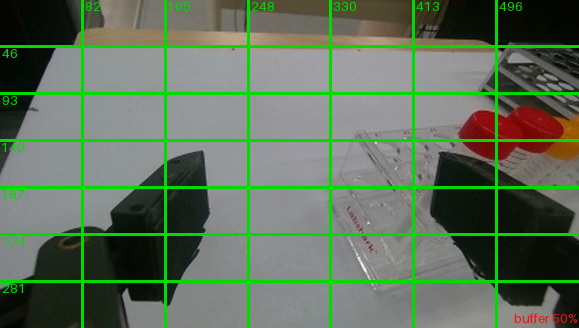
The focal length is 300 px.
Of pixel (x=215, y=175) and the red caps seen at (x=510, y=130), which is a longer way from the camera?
pixel (x=215, y=175)

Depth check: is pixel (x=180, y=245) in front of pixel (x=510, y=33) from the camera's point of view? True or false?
true

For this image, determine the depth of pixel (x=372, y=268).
201 mm

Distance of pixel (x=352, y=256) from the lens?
211 mm

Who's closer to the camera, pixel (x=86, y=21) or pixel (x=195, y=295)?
pixel (x=195, y=295)

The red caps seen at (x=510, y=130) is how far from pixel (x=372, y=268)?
122 mm

